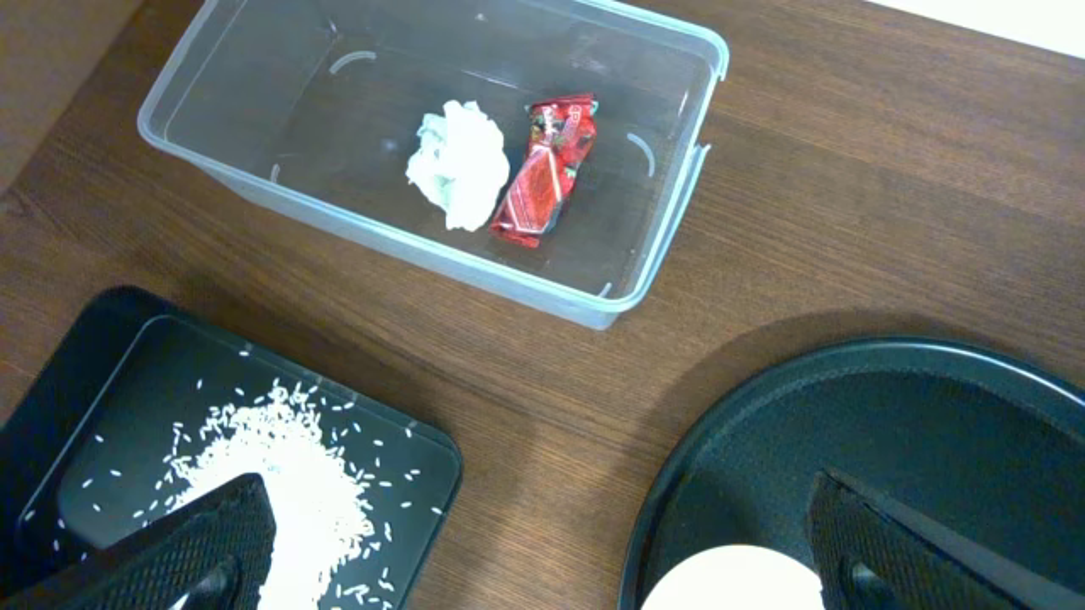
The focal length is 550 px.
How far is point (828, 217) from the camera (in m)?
0.40
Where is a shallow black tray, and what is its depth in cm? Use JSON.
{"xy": [936, 417], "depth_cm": 35.2}
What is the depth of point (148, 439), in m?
0.36
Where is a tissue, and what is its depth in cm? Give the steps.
Position in the image: (458, 166)
Opposite edges: (424, 194), (500, 132)
Apparent size = √((500 − 424)² + (194 − 132)²) = 98 px
Actual size ≈ 6.8 cm
Depth = focal length × actual size ÷ apparent size = 550 × 6.8 ÷ 98 = 38.2 cm
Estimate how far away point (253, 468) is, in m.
0.35
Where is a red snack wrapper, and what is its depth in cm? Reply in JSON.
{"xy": [563, 116], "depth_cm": 39.7}
